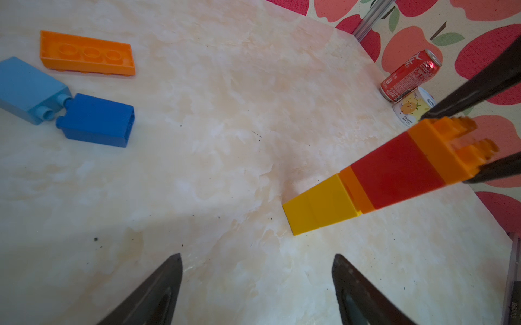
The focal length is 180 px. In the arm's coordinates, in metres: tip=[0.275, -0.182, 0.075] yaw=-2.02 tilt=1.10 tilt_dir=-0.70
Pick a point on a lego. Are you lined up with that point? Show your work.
Lego: pixel (67, 52)
Where the gripper would land if lowered vertically: (221, 269)
Offset right in the image: about -0.159 m
Offset up in the image: about 0.152 m
Image right, in the arm's axes = (cos(yaw), sin(yaw)) = (cos(-2.02), sin(-2.02)) = (-0.434, -0.901)
Image up, in the arm's axes = (-sin(yaw), cos(yaw)) = (0.901, -0.434)
Move = offset right * image right + offset up * image up = -0.159 * (-0.434, -0.901) + 0.152 * (0.901, -0.434) = (0.206, 0.077) m
Target = tip + move = (0.275, -0.182) + (0.206, 0.077) = (0.481, -0.105) m
Distance to move = sqrt(0.206^2 + 0.077^2) = 0.220 m
Lined up (within 0.02 m)? 0.220 >= 0.02, so no
